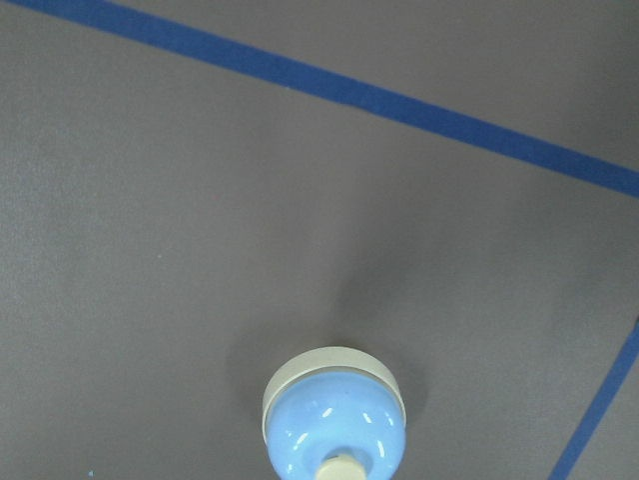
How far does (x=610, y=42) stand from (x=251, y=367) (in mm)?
191

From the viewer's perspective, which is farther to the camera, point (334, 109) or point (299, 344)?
point (299, 344)

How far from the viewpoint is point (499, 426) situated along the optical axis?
0.229m

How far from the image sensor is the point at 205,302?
19.6cm

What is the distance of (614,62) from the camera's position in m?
0.184

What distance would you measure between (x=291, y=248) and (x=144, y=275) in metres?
0.058

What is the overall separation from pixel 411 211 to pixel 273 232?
0.180ft

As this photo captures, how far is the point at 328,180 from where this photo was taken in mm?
186

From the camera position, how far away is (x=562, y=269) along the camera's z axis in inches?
8.22

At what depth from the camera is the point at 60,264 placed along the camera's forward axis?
186 mm

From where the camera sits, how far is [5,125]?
0.170 metres

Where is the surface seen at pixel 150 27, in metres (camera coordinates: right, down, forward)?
(-0.073, -0.073, 0.166)

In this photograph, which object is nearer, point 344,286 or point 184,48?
point 184,48

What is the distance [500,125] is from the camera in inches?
7.34

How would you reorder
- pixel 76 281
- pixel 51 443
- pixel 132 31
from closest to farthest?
pixel 132 31 → pixel 76 281 → pixel 51 443

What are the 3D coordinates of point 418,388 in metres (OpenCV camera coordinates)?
(0.025, 0.066, 0.218)

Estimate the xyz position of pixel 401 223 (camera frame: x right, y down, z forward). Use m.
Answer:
(0.015, -0.007, 0.194)

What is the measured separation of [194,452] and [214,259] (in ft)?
0.304

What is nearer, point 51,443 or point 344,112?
point 344,112

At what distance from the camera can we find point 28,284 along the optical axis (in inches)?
7.37

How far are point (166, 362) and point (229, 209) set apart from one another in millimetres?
72

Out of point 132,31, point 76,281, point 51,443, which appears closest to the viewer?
point 132,31

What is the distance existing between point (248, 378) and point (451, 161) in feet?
0.405
